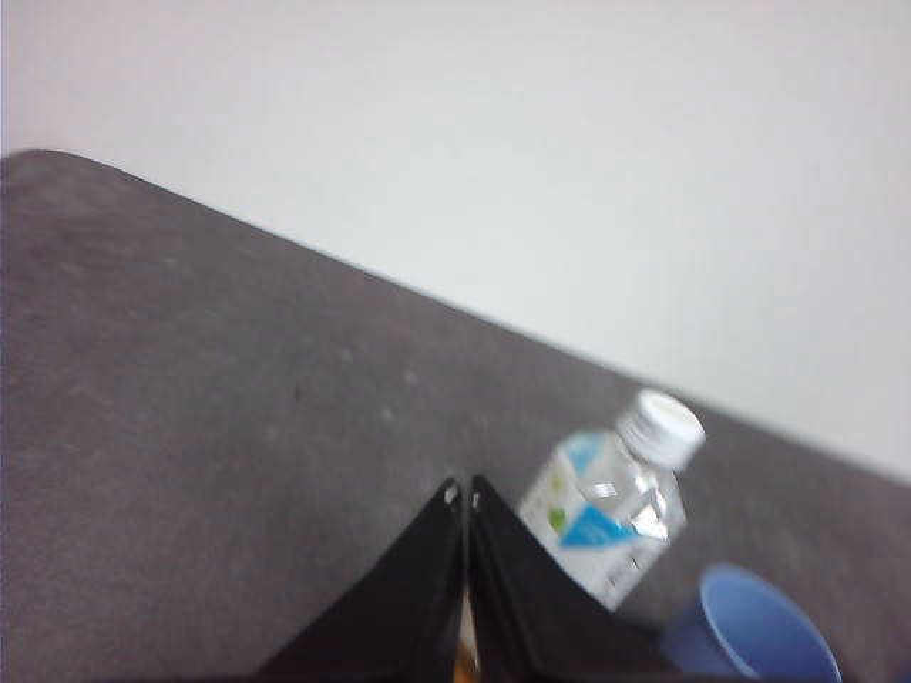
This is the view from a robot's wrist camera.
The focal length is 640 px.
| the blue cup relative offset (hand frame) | Right by 0.161 metres, down by 0.214 metres, forward by 0.189 metres. |
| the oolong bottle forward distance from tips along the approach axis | 0.124 metres. |
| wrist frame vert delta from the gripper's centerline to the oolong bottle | Down by 0.085 metres. |
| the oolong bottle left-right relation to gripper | Right. |
